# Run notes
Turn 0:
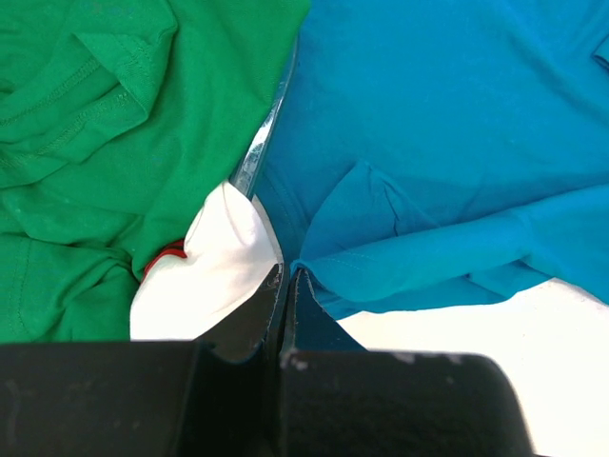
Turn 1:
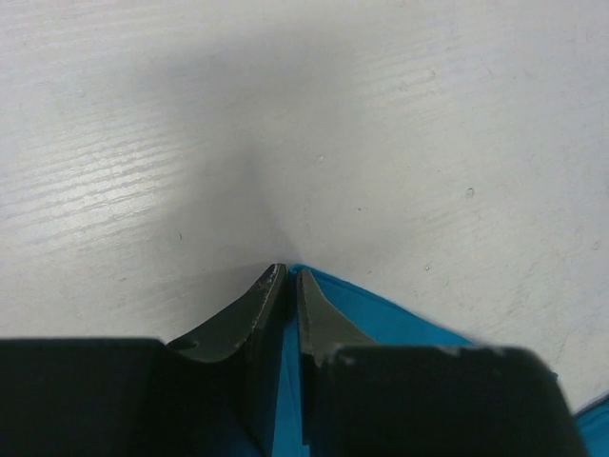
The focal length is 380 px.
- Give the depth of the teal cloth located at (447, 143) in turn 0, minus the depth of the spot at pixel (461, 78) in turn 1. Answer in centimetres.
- 14.3 cm.
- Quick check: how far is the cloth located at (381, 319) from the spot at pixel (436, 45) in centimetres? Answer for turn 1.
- About 11.6 cm.
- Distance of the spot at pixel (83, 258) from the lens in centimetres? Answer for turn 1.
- About 13.3 cm.
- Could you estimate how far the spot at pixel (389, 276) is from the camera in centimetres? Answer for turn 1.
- About 16.6 cm.
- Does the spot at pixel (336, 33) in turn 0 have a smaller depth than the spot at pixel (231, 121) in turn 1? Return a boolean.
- False
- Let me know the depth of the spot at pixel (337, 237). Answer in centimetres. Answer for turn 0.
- About 29.7 cm.
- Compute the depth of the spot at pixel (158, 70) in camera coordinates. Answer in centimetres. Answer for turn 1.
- About 12.6 cm.
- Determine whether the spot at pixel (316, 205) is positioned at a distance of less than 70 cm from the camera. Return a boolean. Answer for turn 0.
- True
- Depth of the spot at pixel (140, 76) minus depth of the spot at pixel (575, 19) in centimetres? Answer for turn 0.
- About -10.6 cm.
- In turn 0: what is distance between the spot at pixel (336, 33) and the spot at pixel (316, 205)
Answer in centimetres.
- About 12.9 cm.
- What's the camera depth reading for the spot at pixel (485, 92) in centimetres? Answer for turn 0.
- About 29.2 cm.
